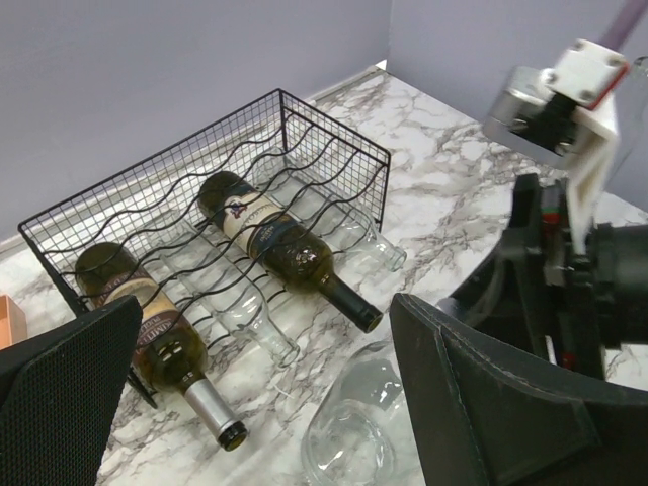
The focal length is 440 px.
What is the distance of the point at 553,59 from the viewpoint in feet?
2.32

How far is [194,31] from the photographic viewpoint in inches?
24.55

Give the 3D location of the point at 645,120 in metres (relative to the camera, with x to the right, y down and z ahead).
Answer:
(0.448, -0.171, 0.653)

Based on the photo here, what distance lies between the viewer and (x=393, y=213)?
65.8cm

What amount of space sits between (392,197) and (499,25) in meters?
0.34

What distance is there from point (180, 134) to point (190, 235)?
0.20 metres

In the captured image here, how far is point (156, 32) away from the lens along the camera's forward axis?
586mm

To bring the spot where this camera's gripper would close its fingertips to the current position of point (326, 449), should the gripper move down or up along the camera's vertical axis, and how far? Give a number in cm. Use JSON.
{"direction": "down", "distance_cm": 18.5}

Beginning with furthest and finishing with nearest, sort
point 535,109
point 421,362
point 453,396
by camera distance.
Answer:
1. point 535,109
2. point 421,362
3. point 453,396

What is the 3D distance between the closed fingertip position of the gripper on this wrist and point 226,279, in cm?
41.0

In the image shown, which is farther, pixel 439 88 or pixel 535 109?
pixel 439 88

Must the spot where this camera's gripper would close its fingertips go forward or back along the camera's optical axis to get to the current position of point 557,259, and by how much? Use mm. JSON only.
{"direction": "forward", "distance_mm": 49}

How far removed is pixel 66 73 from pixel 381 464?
0.59m

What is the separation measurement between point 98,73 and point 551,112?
0.57 metres

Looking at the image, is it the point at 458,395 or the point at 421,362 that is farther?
the point at 421,362

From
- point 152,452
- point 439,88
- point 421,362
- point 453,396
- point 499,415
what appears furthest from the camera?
point 439,88

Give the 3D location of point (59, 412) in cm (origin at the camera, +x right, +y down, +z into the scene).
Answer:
(-5.8, 3.7, 9.0)

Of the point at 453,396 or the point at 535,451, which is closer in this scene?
the point at 535,451

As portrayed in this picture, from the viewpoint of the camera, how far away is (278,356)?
0.46 metres

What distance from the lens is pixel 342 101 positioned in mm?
846

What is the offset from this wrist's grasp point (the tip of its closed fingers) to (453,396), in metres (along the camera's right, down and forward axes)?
(0.049, 0.014, -0.048)

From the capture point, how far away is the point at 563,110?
0.592 ft

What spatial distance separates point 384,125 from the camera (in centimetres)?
79.7

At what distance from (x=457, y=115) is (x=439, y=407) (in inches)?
30.99

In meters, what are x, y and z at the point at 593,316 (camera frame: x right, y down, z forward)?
(0.117, 0.032, 0.200)

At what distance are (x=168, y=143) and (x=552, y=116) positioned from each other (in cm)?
63.6

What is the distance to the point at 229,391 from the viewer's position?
477 millimetres
